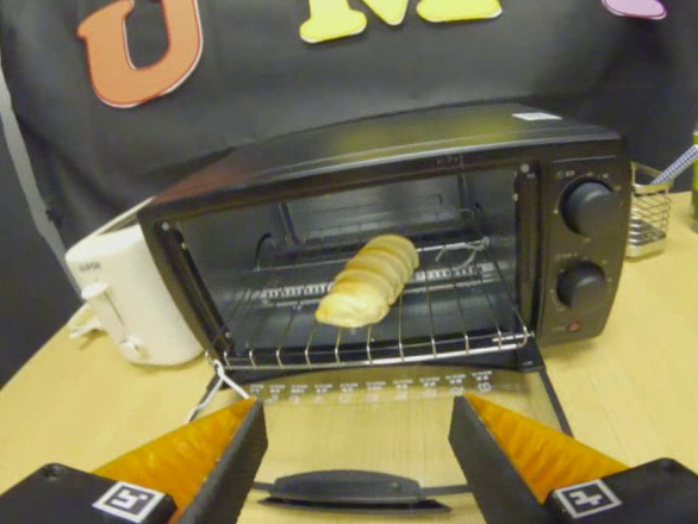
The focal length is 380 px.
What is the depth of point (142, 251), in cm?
28.0
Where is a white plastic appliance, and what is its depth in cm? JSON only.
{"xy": [129, 291], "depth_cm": 28.5}
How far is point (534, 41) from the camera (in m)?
0.505
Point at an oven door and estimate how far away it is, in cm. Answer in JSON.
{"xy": [374, 441], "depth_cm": 23.2}
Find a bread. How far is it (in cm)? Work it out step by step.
Position in the image: (369, 280)
Opposite edges: (344, 268), (397, 300)
Size in pixels = √((397 − 344)² + (300 − 268)²) = 62 px
Physical size ≈ 4.6 cm
Distance = focal length × physical size ÷ size in pixels = 380 × 4.6 ÷ 62 = 28.2 cm
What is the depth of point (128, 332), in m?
0.310
